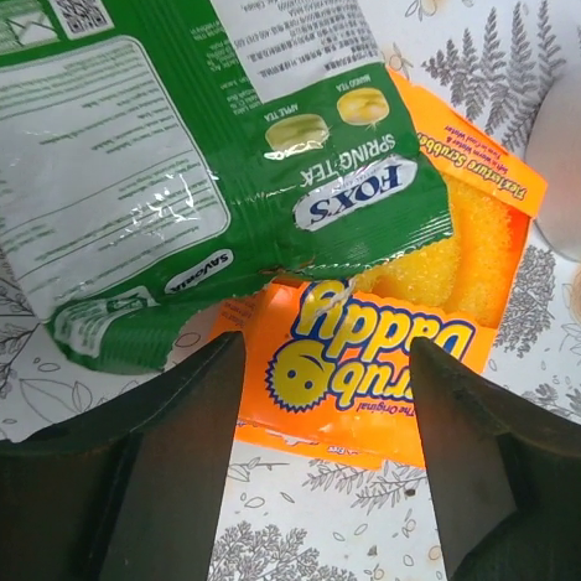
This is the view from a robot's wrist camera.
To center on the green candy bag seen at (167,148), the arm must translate left.
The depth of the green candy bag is 13 cm.
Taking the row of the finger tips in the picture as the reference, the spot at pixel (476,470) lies below it.
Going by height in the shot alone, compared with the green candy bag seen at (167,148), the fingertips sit lower.
